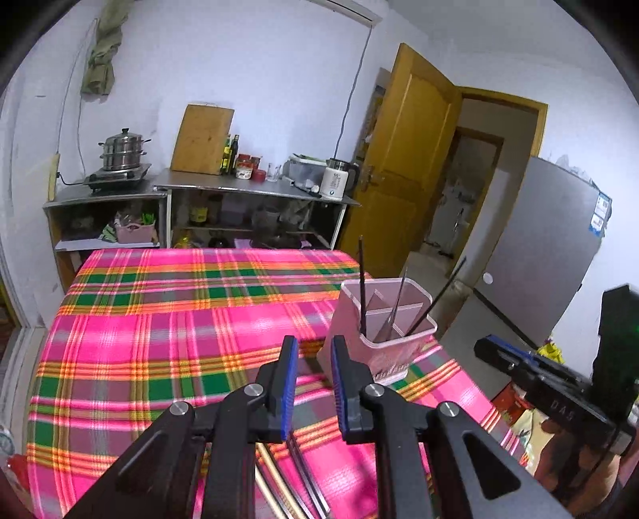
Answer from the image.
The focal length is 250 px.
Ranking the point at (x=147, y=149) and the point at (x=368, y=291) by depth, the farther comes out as the point at (x=147, y=149).
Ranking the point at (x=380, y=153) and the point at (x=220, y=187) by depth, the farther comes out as the point at (x=380, y=153).
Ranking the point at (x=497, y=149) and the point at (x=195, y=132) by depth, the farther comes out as the point at (x=497, y=149).
